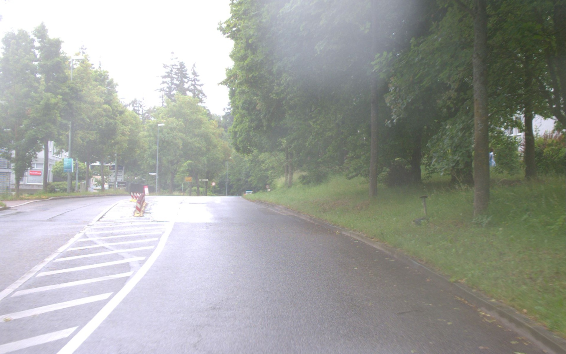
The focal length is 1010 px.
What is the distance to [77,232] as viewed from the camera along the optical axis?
20.2 meters

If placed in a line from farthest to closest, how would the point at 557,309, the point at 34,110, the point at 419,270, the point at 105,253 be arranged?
1. the point at 34,110
2. the point at 105,253
3. the point at 419,270
4. the point at 557,309

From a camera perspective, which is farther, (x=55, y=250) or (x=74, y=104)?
(x=74, y=104)

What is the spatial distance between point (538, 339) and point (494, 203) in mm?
9851

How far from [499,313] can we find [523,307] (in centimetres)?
32

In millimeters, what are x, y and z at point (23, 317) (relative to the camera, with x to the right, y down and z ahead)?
(-2404, 1330, 9410)

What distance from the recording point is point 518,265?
12.3 m

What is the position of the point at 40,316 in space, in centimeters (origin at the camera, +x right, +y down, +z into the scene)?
(-225, 132, 944)

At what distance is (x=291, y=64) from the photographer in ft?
91.0

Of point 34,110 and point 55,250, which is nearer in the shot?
point 55,250

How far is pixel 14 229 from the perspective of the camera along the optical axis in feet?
68.7

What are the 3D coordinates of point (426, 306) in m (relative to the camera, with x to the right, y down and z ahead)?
(1.52, 1.39, 10.58)

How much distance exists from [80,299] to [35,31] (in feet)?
156

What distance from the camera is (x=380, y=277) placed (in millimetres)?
13123

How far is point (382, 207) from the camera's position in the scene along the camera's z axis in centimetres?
2591

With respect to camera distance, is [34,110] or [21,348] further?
[34,110]

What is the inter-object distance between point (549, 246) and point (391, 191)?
17848 mm

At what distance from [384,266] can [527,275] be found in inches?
132

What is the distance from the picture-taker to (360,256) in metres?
16.1

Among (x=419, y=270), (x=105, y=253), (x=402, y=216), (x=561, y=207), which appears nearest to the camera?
(x=419, y=270)

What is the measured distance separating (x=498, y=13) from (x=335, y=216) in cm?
687

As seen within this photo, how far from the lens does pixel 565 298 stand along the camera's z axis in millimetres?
9012

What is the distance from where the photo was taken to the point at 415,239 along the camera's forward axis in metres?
16.6
